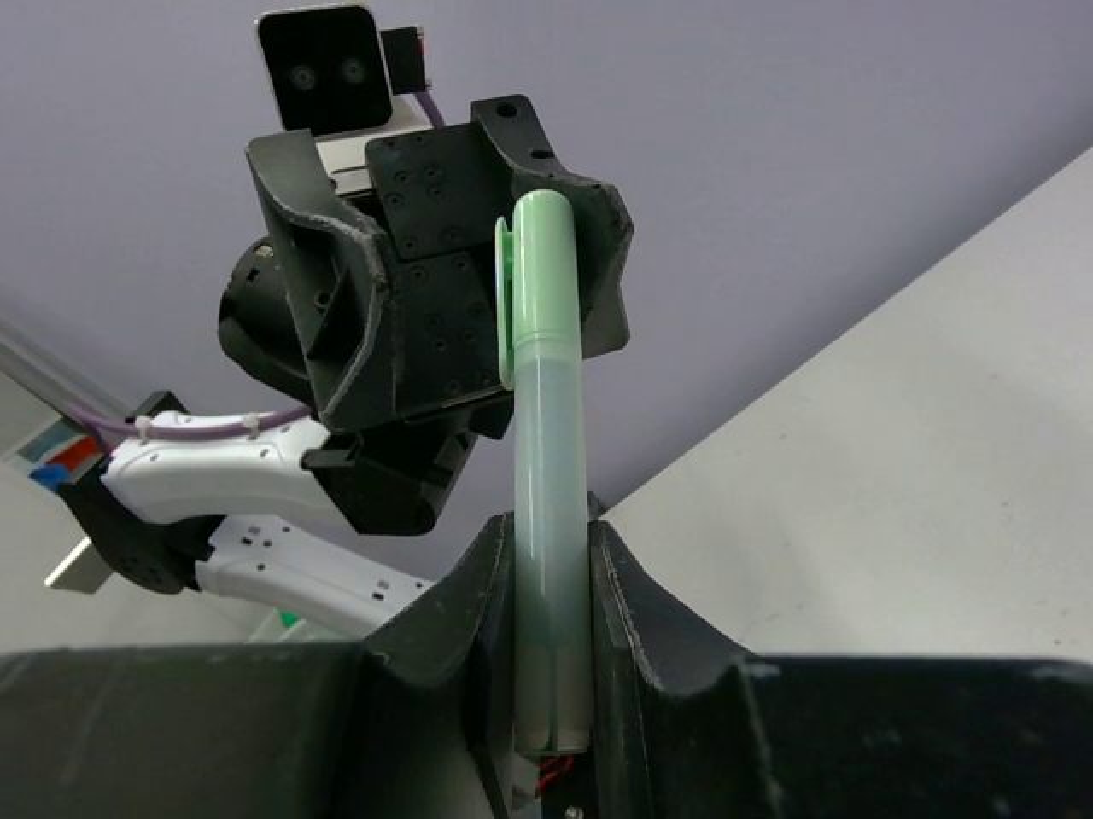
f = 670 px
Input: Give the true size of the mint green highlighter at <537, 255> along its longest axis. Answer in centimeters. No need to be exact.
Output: 11 centimeters
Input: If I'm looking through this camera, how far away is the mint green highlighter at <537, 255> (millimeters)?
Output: 145 millimeters
